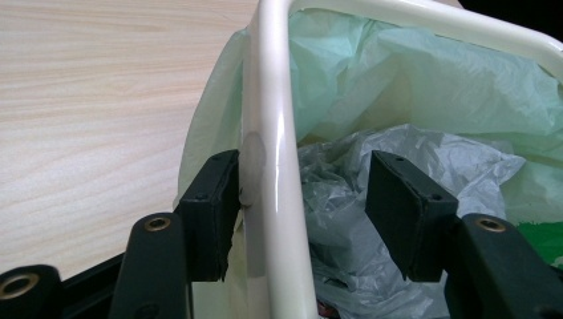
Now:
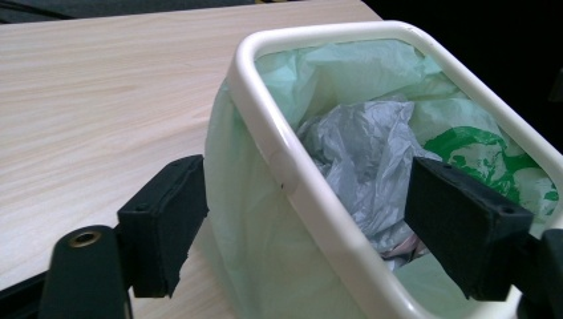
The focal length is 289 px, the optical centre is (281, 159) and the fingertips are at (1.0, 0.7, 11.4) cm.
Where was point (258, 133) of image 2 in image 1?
[247, 101]
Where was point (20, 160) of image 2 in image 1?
[17, 79]
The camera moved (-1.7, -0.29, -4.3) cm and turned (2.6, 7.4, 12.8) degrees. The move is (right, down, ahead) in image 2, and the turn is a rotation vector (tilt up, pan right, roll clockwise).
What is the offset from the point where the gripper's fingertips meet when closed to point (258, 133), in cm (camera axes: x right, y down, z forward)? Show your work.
In image 1: (247, 101)
Lens distortion: small
Without the rotation = (247, 101) rotated by (-2.6, -7.4, -12.8) degrees = (198, 126)
Parallax in x = 198 - 258 = -60 px
Pixels from centre = 198 - 281 = -83 px
Depth = (focal length * move right - pixels from centre * move ahead) / parallax = (289 * (-1.7) - (-83) * (-4.3)) / (-60) = (-491.3 - 356.9) / (-60) = -848.2 / (-60) = 14.1 cm
Right of the camera = (x - centre x) * depth / focal length = (258 - 281) * 14.1 / 289 = -1.1 cm
Down from the camera = (y - centre y) * depth / focal length = (133 - 159) * 14.1 / 289 = -1.3 cm
From the fingertips = (right, down, depth) - fingertips = (-1.1, -1.3, 14.1) - (1.0, 0.7, 11.4) = (-2.1, -2.0, 2.7) cm
Between the fingers? no
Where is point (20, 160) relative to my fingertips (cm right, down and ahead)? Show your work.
In image 1: (17, 79)
Lens distortion: small
Without the rotation = (17, 79) rotated by (-2.6, -7.4, -12.8) degrees = (-71, 155)
Parallax in x = -71 - 20 = -91 px
Pixels from centre = -71 - 281 = -352 px
Depth = (focal length * move right - pixels from centre * move ahead) / parallax = (289 * (-1.7) - (-352) * (-4.3)) / (-91) = (-491.3 - 1513.6) / (-91) = -2004.9 / (-91) = 22.0 cm
Right of the camera ~ -20.1 cm
Down from the camera ~ 0.0 cm
From the fingertips = (right, down, depth) - fingertips = (-20.1, 0.0, 22.0) - (1.0, 0.7, 11.4) = (-21.1, -0.7, 10.6) cm
Between the fingers? no
